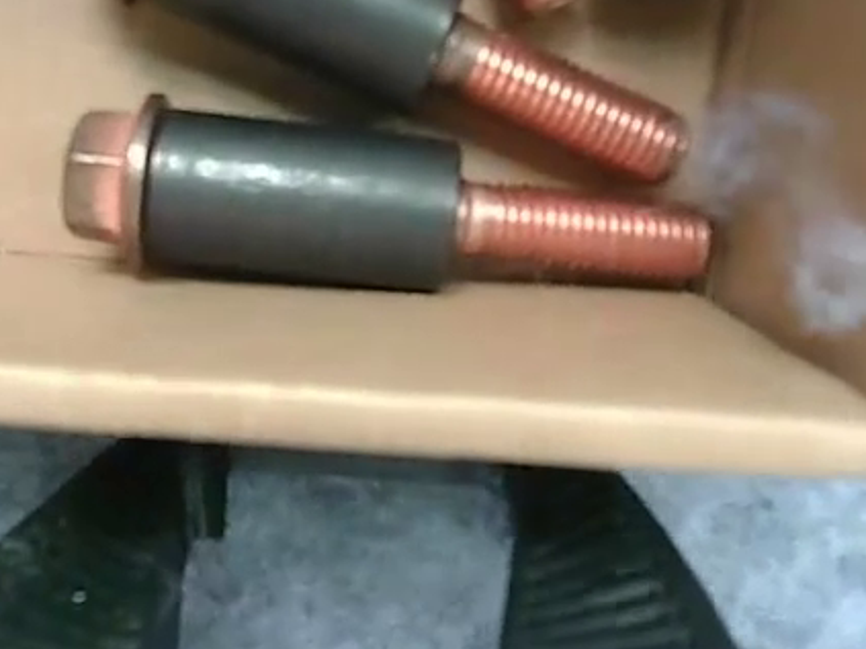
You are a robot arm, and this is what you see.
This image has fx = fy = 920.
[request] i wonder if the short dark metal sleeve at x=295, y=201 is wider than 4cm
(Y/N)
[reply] N.
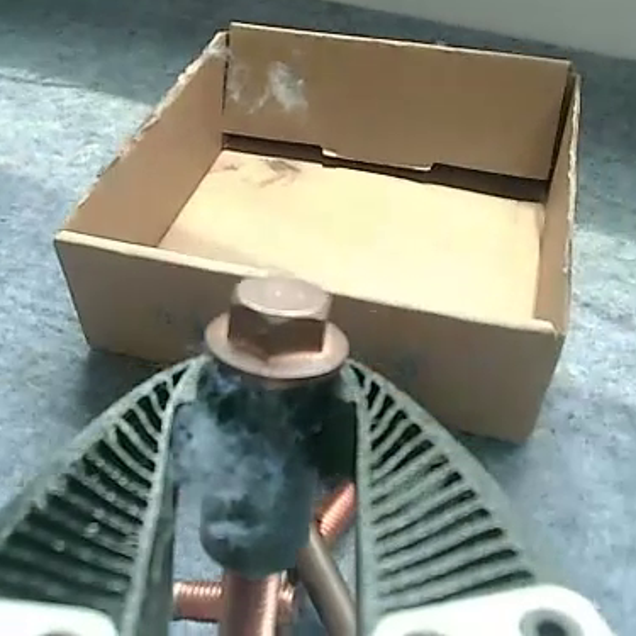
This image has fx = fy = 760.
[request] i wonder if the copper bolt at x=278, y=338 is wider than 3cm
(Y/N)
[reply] N.
